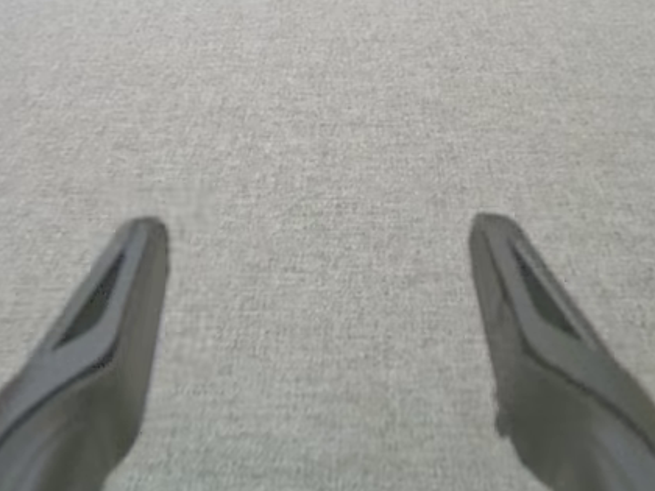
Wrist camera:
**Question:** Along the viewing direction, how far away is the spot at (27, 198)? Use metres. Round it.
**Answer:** Maybe 0.22 m.

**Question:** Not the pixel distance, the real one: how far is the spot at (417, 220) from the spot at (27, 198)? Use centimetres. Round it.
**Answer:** 11 cm

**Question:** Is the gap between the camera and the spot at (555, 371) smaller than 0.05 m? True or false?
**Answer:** false

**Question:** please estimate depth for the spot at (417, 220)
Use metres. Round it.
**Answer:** It's roughly 0.21 m from the lens.

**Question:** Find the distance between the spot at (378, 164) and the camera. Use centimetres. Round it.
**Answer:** Maybe 23 cm.

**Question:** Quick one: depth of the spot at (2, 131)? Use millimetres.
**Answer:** Close to 247 mm.

